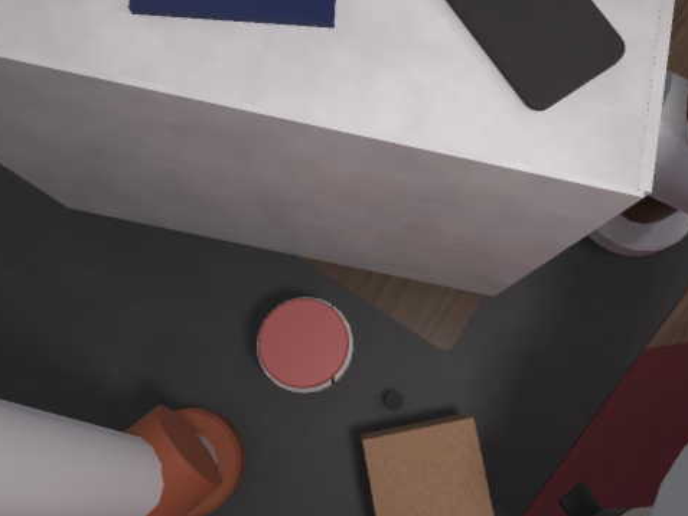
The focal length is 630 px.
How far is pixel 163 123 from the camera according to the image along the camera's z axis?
38.9 centimetres

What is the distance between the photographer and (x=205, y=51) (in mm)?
348

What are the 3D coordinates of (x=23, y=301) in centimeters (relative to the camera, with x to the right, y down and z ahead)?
(-32.8, 4.6, 69.2)

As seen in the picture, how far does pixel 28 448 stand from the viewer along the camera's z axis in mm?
327

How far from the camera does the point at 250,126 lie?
0.361m

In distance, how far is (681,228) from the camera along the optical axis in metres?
0.665

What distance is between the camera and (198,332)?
26.90 inches

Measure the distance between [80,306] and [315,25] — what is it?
0.462 meters

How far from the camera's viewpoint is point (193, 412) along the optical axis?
2.074 ft

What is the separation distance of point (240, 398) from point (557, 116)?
45.6cm

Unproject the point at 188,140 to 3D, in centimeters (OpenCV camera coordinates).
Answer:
(-9.6, -7.3, 40.9)

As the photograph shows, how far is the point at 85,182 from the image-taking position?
0.579 m

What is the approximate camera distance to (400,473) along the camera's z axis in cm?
57.5

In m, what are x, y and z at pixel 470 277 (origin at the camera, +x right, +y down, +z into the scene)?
(0.126, 0.019, 0.618)
